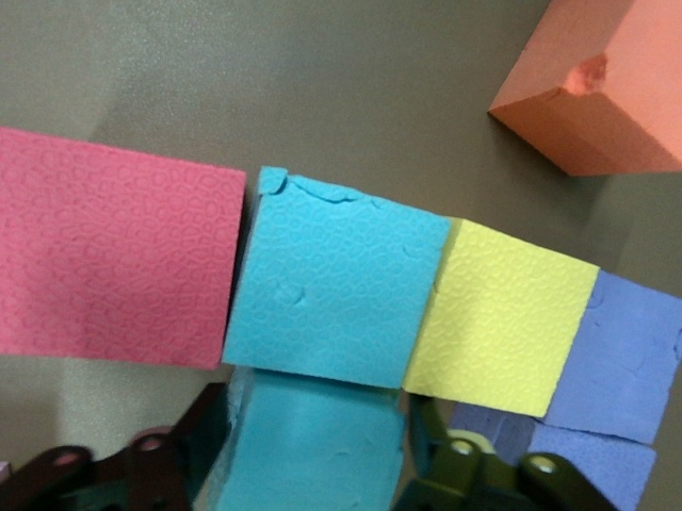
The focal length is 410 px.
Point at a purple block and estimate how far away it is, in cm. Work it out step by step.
Pixel: (628, 357)
Endpoints: (597, 433), (649, 289)
Apparent span = sqrt((649 - 597)^2 + (433 - 289)^2) = 153 px
Real span ≈ 6.0 cm
Distance from the camera = focal length * real span / apparent span = 410 * 6.0 / 153 = 16.1 cm
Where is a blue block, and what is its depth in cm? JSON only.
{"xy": [336, 287], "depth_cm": 12.5}
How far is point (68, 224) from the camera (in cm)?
10.7
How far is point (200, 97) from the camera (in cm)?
16.2
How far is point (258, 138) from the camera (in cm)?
17.0
